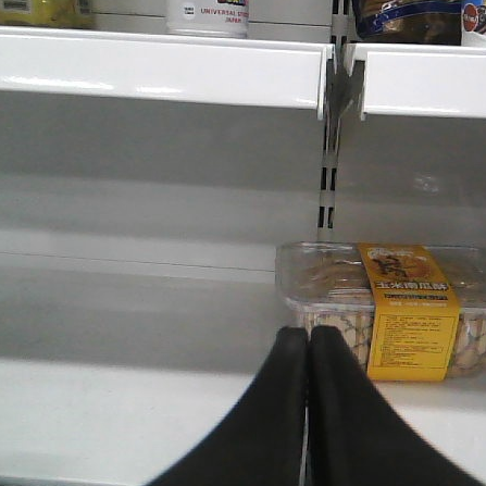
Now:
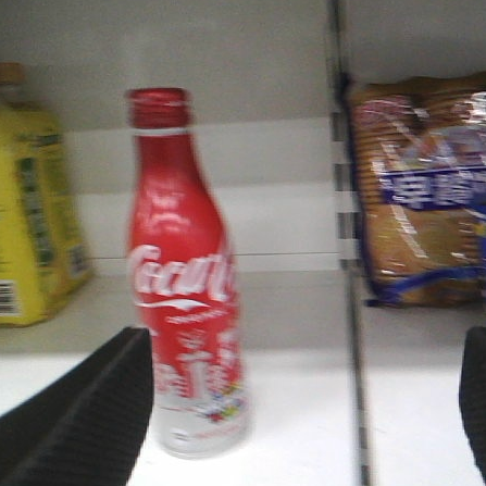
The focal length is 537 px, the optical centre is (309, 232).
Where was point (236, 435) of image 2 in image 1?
[236, 27]
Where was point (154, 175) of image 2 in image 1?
out of view
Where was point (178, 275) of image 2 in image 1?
out of view
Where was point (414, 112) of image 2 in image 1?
out of view
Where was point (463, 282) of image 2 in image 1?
[438, 14]
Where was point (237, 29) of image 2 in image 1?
out of view
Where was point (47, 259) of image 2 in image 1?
out of view
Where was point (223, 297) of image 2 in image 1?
out of view
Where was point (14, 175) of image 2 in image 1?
out of view
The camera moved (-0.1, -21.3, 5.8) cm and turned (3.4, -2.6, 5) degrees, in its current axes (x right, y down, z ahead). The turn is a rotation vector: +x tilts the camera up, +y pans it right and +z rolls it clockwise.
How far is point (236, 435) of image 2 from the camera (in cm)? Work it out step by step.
In image 1: (236, 27)
Lens distortion: small
Without the rotation = (236, 27) rotated by (-3.4, 2.6, -5) degrees = (246, 70)
Shift in y = 70 - 435 = -365 px
Pixels from centre = 70 - 232 = -162 px
Depth = (focal length · move down - pixels from centre · move ahead) / shift = (537 · (-21.3) - (-162) · 5.8) / (-365) = (-11438.1 - (-939.6)) / (-365) = -10498.5 / (-365) = 28.8 cm
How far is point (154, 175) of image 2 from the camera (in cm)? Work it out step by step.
In image 1: out of view, so can't triangulate
Depth by eye ≈ 25.8 cm
